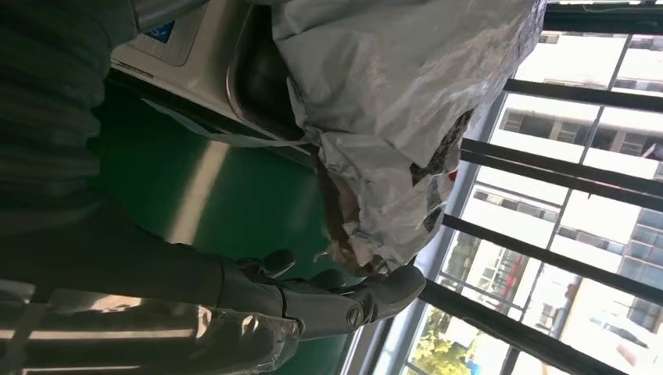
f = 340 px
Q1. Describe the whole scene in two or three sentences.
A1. A dark robotic hand reaches toward a crumpled, pale plastic bag beside a white device with a metal tray, above a green surface. The view is turned on its side, and a window with dark bars shows pale buildings and some greenery in daylight outside.

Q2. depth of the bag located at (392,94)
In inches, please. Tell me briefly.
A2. 5.6 inches, roughly.

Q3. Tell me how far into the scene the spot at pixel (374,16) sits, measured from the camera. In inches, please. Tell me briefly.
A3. Estimated at 5.2 inches.

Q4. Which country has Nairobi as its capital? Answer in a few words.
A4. Kenya

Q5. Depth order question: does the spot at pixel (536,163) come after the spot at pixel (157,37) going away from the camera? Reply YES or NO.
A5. YES

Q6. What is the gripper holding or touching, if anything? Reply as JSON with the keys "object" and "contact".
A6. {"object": "crumpled plastic bag", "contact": "fingers appear to be touching its edge"}

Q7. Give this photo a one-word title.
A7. Reaching

